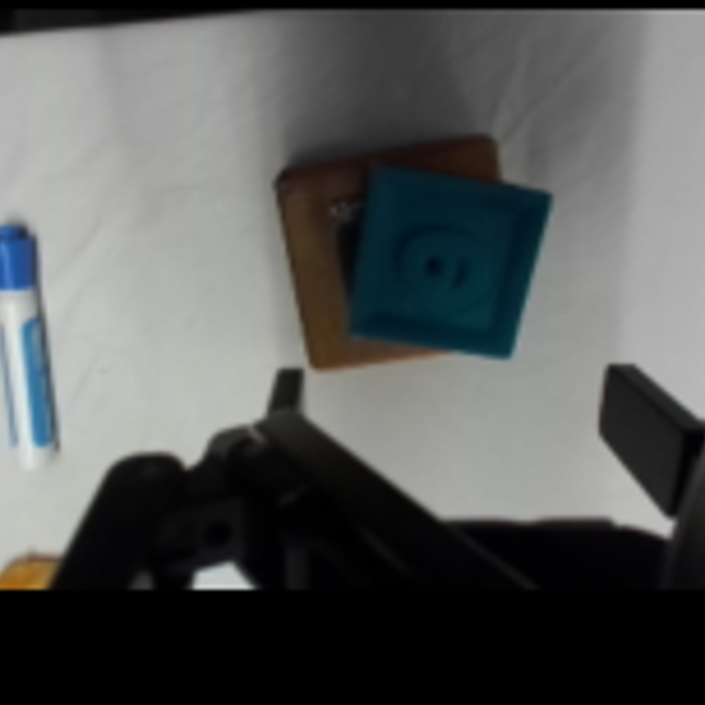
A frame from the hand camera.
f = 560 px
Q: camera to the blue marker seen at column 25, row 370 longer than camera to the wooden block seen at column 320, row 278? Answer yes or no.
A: yes
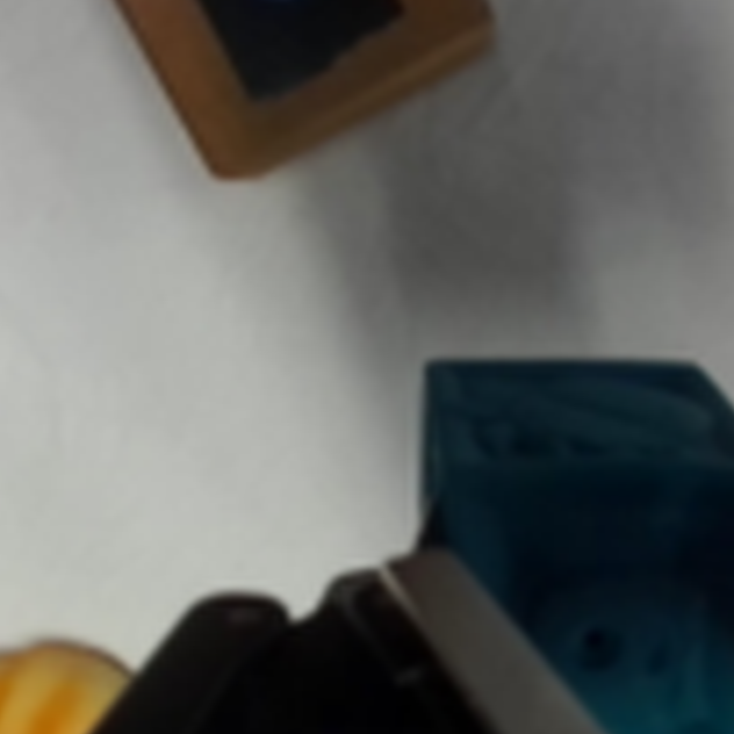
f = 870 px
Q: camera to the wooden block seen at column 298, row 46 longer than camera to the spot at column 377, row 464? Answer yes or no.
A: no
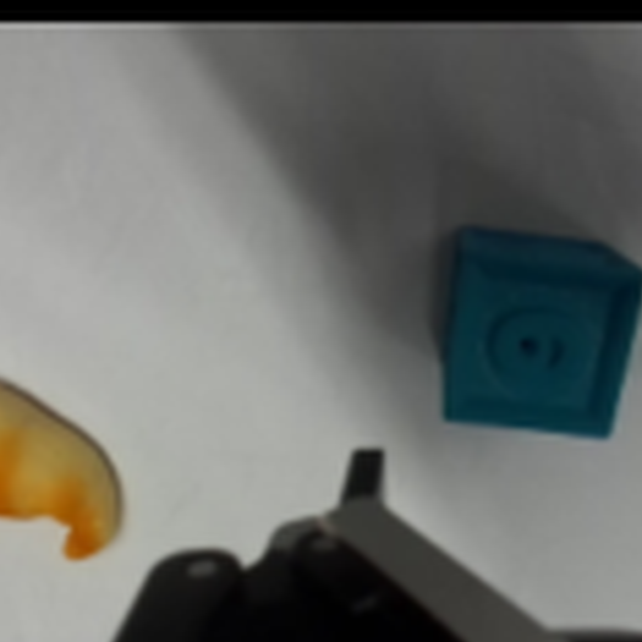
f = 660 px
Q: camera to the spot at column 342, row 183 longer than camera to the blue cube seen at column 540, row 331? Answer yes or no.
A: yes
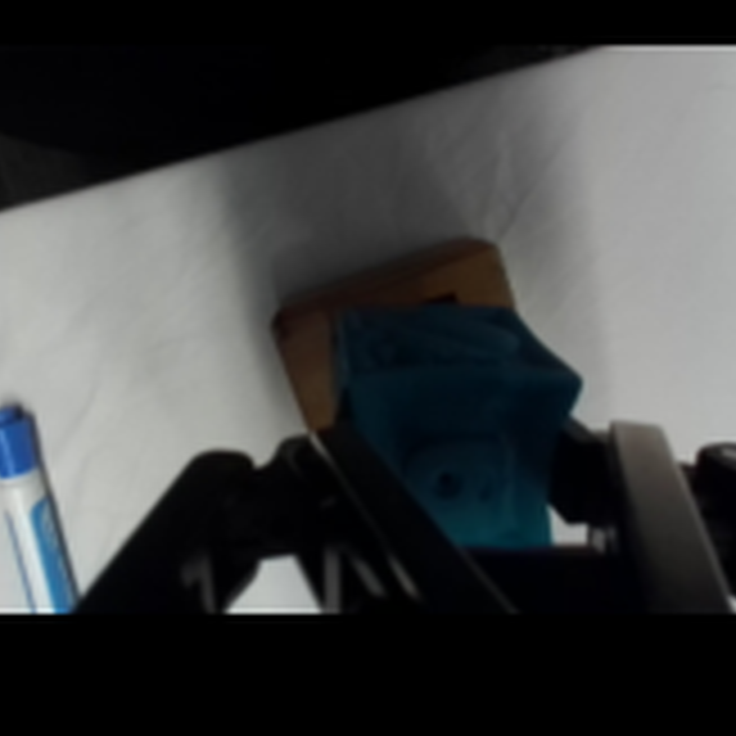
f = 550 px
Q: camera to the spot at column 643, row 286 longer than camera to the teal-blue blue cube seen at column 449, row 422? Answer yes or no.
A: yes
